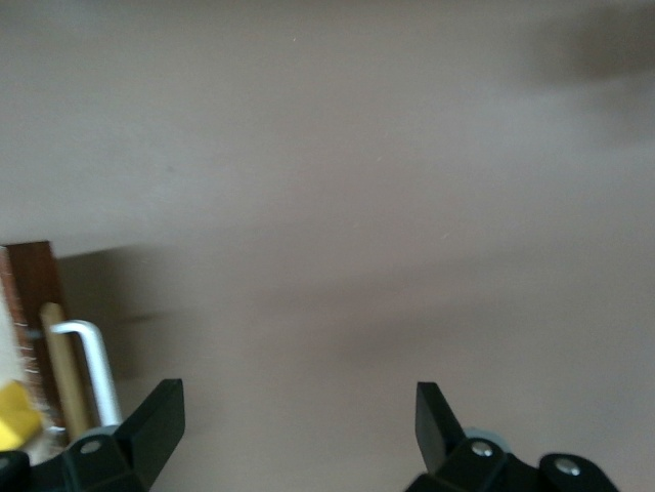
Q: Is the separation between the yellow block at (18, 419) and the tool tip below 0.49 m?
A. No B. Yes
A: B
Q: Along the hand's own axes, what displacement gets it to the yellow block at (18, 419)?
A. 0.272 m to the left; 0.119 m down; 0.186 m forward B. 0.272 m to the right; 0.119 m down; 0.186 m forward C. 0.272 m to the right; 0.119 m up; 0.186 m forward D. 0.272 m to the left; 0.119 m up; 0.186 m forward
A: A
